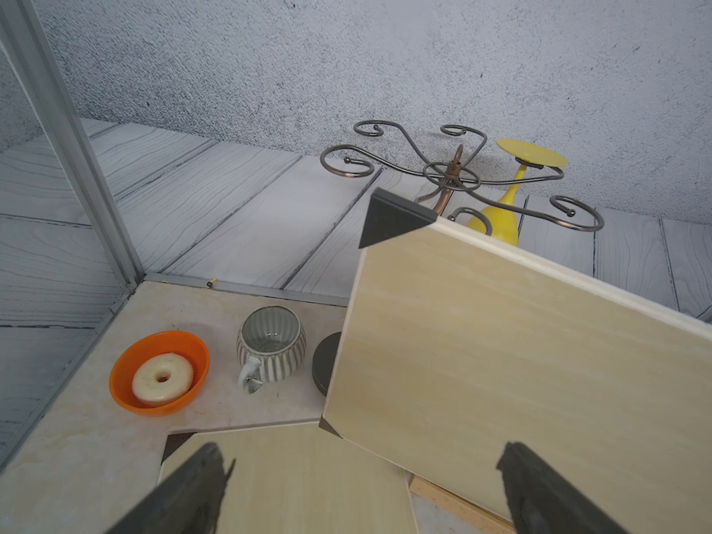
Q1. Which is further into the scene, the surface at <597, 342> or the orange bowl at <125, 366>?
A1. The orange bowl at <125, 366> sits farther back.

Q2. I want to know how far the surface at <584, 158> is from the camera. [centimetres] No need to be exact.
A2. Its depth is about 45 cm.

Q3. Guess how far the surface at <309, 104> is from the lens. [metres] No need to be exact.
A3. Its depth is about 0.41 m.

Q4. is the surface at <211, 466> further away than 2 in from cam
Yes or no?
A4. Yes

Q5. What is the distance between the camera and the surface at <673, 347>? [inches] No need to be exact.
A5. Roughly 6 in from the viewpoint.

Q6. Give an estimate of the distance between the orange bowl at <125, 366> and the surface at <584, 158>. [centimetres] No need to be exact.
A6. Around 69 cm.

